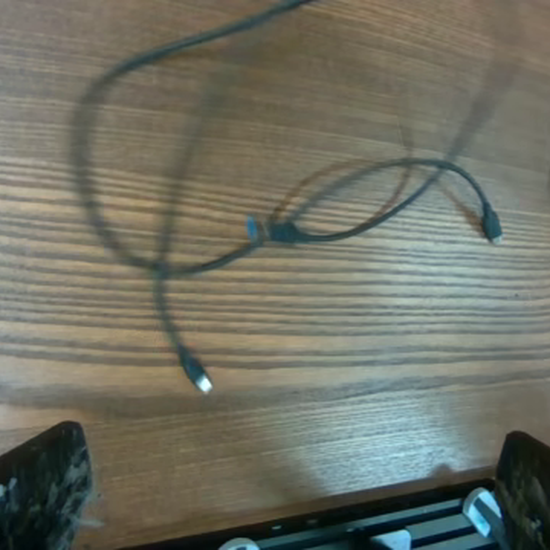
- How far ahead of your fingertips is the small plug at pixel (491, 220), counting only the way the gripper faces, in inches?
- 12.3 inches
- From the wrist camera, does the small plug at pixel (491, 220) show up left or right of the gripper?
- right
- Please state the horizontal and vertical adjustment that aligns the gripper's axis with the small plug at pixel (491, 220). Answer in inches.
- 6.1 inches right and 2.5 inches down
